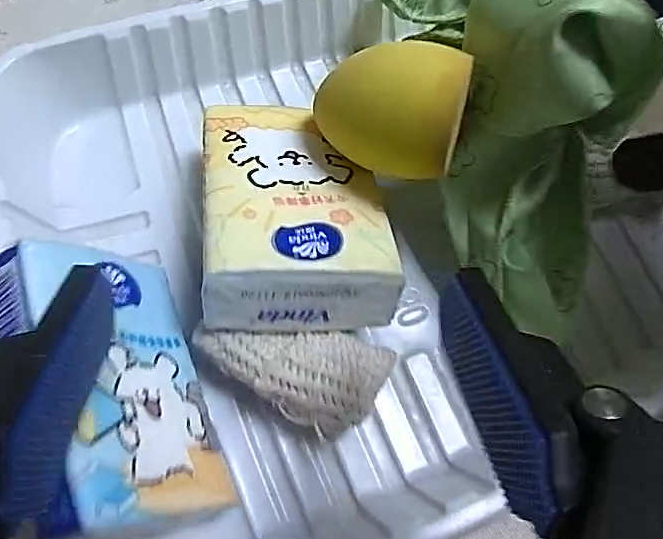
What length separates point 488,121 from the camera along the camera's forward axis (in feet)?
0.54

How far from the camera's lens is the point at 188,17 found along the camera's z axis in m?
0.20

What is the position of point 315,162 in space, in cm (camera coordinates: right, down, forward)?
(-0.5, -3.2, 18.2)

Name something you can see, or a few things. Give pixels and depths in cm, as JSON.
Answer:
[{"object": "blue tissue pack", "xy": [127, 402], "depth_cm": 13.7}]

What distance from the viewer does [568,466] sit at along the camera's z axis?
76 mm

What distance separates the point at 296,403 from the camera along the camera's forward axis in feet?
0.55

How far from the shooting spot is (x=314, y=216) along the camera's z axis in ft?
0.55

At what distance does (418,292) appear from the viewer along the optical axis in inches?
8.02

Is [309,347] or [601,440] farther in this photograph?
[309,347]

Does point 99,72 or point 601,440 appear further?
point 99,72

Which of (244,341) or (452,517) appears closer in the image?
(452,517)

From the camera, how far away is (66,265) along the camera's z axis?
5.70 inches

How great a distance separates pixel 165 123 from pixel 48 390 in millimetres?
152

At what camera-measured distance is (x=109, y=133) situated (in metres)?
0.21

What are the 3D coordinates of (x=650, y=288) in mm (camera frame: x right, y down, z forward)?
(120, 13, 212)

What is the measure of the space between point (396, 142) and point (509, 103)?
0.03 meters

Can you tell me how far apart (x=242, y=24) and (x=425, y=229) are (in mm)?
101
